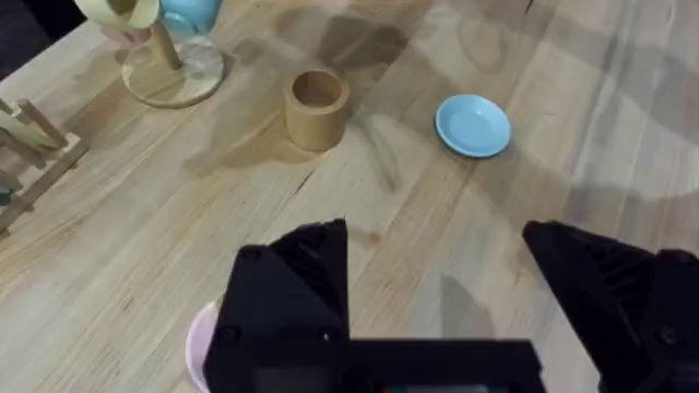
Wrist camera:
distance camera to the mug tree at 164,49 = 386 mm
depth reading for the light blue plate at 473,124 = 421 mm
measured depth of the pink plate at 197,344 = 295 mm
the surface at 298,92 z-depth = 369 mm
